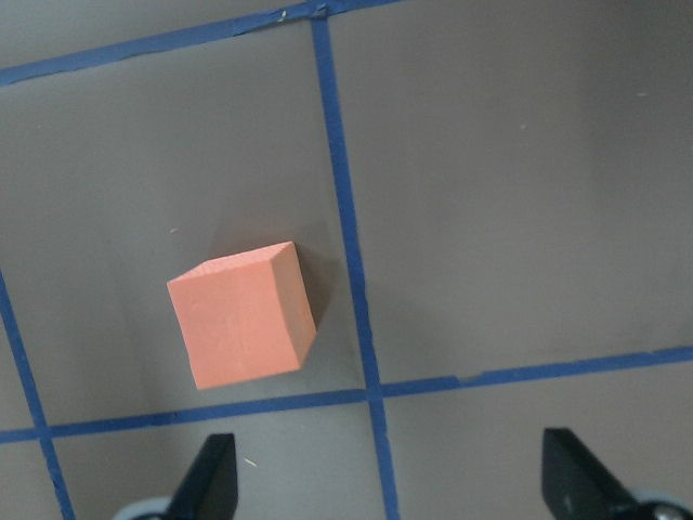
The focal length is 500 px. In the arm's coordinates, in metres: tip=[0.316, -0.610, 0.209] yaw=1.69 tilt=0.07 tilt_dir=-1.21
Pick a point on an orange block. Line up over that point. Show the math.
Orange block: pixel (242, 308)
Spot straight below the gripper: (386, 307)
Offset right in the picture ≈ -0.086 m
Offset up in the picture ≈ 0.015 m
Picture right, in the arm's axes = (cos(yaw), sin(yaw)) = (cos(1.69), sin(1.69)) = (-0.119, 0.993)
Picture up, in the arm's axes = (-sin(yaw), cos(yaw)) = (-0.993, -0.119)
Move = offset right × picture right + offset up × picture up = -0.086 × (-0.119, 0.993) + 0.015 × (-0.993, -0.119) = (-0.005, -0.087) m
Target = tip + move = (0.316, -0.610) + (-0.005, -0.087) = (0.311, -0.697) m
Distance to move = √((-0.005)² + (-0.087)²) = 0.087 m
Lined up already (within 0.02 m)? 0.087 ≥ 0.02, so no
